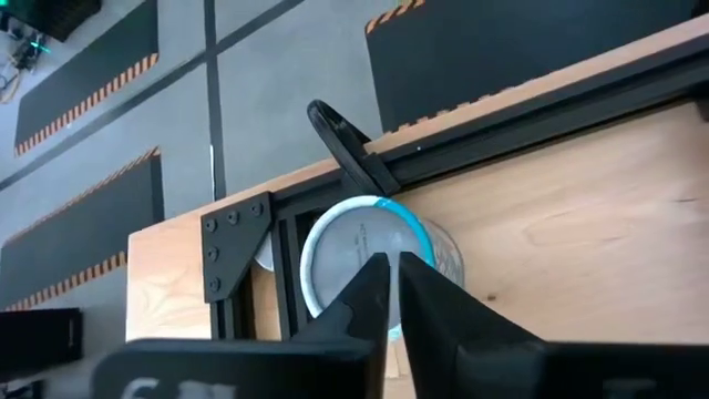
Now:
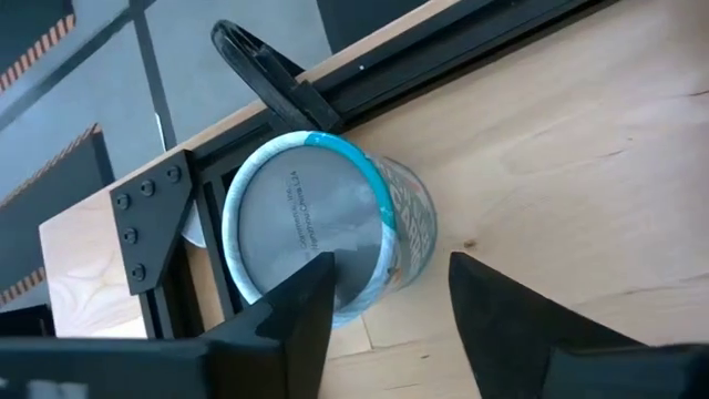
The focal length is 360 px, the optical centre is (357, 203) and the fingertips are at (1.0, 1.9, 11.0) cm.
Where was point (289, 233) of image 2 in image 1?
[353, 269]
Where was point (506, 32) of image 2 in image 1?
[534, 136]
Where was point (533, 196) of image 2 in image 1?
[547, 264]
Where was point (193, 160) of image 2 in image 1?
[273, 200]
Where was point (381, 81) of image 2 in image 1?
[433, 160]
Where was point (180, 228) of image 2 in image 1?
[254, 253]
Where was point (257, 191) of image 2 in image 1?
[332, 234]
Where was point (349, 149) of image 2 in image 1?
[407, 214]
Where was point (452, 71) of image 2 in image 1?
[489, 159]
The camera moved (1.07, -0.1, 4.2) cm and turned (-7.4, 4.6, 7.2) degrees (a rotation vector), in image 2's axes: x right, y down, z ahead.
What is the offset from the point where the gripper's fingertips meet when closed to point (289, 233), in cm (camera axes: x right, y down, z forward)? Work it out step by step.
Match in image 1: (353, 269)
Lens distortion: small
Without the rotation = (353, 269) rotated by (7.4, -4.6, -7.2) degrees = (330, 224)
Parallax in x = 330 - 289 = 41 px
Pixels from centre = 330 - 357 = -27 px
Depth = (focal length * move right - pixels from centre * move ahead) / parallax = (360 * 1.07 - (-27) * 4.2) / 41 = (385.2 - (-113.4)) / 41 = 498.6 / 41 = 12.2 cm
Right of the camera = (x - centre x) * depth / focal length = (289 - 357) * 12.2 / 360 = -2.3 cm
Down from the camera = (y - centre y) * depth / focal length = (233 - 203) * 12.2 / 360 = 1.0 cm
From the fingertips = (right, down, depth) - fingertips = (-2.3, 1.0, 12.2) - (1.0, 1.9, 11.0) = (-3.3, -0.9, 1.2) cm
Would the fingertips close on that exact spot? maybe
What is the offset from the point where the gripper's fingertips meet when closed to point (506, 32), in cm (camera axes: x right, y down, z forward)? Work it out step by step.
Match in image 1: (534, 136)
Lens distortion: small
Without the rotation = (534, 136) rotated by (7.4, -4.6, -7.2) degrees = (493, 70)
Parallax in y = 70 - 32 = 38 px
Pixels from centre = 70 - 203 = -133 px
Depth = (focal length * move down - pixels from centre * move ahead) / parallax = (360 * (-0.1) - (-133) * 4.2) / 38 = (-36 - (-558.6)) / 38 = 522.6 / 38 = 13.8 cm
Right of the camera = (x - centre x) * depth / focal length = (506 - 357) * 13.8 / 360 = 5.7 cm
Down from the camera = (y - centre y) * depth / focal length = (32 - 203) * 13.8 / 360 = -6.6 cm
From the fingertips = (right, down, depth) - fingertips = (5.7, -6.6, 13.8) - (1.0, 1.9, 11.0) = (4.7, -8.5, 2.8) cm
Would the fingertips close on that exact spot? no
